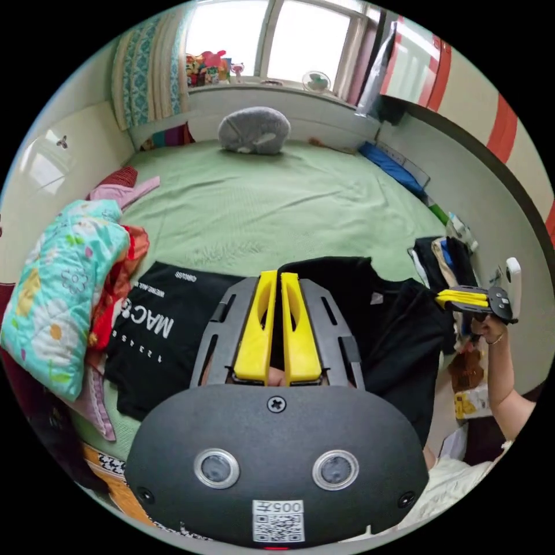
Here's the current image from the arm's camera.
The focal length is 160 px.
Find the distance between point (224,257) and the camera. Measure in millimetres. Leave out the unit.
400

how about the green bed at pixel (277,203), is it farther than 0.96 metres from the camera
no

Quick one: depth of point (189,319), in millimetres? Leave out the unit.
301

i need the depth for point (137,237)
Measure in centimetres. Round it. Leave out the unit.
40

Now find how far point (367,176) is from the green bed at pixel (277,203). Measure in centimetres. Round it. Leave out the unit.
81

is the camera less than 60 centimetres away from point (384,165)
no

